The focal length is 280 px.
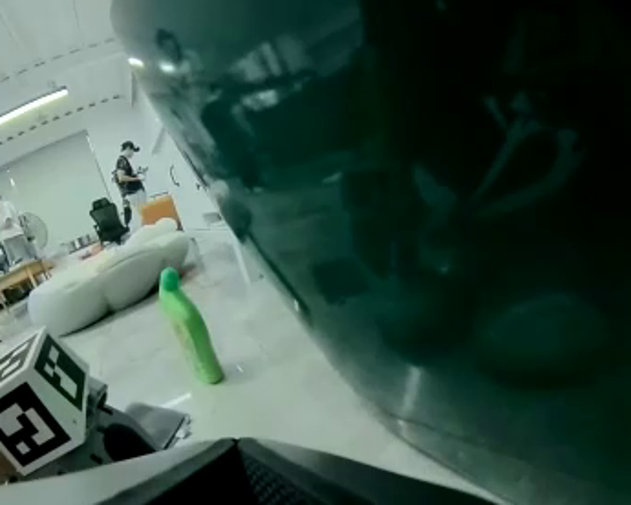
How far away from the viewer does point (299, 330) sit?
594mm

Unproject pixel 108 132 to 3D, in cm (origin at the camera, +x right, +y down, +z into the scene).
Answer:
(-360.4, -237.6, 404.6)

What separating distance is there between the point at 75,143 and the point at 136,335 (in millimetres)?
5257

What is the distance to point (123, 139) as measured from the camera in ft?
13.780

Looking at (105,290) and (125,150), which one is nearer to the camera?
(105,290)

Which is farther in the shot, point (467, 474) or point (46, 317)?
point (46, 317)

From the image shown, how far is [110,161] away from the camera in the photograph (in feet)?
13.589

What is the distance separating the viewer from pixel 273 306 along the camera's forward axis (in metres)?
0.746

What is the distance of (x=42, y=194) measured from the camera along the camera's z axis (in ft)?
11.375

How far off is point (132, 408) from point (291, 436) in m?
0.320

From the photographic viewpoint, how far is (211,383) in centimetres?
45.3

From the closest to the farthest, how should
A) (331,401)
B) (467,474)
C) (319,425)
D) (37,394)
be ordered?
(37,394) < (467,474) < (319,425) < (331,401)

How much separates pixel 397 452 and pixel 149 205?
126.19 inches

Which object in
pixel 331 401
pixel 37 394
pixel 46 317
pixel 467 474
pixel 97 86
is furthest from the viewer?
pixel 97 86

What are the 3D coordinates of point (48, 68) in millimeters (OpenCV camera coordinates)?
(-3135, -2565, 2220)

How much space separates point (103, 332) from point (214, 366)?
0.735 metres

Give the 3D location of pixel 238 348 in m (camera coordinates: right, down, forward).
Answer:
(-0.165, 0.212, 0.567)

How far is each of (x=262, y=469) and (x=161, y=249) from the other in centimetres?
126.9

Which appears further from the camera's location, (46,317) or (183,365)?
(46,317)

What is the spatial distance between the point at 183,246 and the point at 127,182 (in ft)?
11.067

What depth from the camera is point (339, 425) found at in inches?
13.05

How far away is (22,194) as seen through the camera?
10.590 ft

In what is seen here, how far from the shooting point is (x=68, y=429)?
0.109 metres
